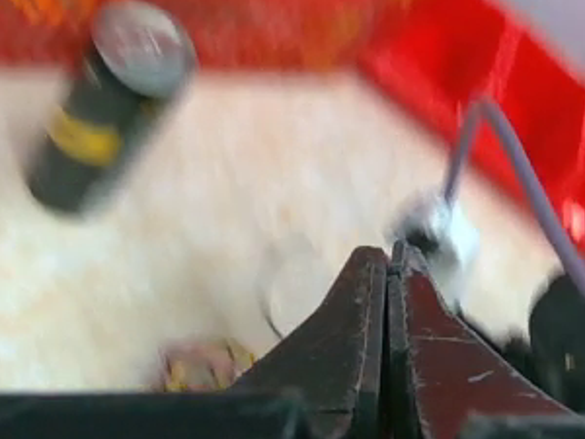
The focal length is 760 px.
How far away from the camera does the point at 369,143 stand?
693 mm

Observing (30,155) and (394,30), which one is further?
(394,30)

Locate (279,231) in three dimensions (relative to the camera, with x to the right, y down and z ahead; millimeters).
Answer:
(-8, 8, 594)

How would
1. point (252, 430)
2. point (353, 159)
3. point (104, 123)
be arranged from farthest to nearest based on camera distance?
point (353, 159) > point (104, 123) > point (252, 430)

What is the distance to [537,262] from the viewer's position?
2.428ft

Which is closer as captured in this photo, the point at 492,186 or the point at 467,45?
the point at 492,186

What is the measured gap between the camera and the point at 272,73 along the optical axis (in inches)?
25.65

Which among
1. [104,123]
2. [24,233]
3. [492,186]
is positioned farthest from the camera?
[492,186]

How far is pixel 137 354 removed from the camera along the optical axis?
492 mm

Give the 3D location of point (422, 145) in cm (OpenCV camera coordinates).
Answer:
(12.7, -7.2, 73.1)

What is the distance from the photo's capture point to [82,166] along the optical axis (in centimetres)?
45.5

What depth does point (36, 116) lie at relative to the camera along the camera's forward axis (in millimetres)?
532

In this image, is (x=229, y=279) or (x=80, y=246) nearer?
(x=80, y=246)

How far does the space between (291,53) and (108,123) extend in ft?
0.785

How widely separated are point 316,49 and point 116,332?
28.1cm

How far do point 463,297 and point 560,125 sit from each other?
265 millimetres

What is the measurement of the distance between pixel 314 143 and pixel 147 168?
0.159 m

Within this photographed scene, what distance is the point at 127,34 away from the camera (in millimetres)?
409

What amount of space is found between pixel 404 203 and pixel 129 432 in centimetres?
65.5

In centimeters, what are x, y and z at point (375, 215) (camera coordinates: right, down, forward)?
(7.2, -0.4, 65.4)

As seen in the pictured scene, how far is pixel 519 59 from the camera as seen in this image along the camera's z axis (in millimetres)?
826

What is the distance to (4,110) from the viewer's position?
523 mm

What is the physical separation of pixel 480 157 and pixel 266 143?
236mm
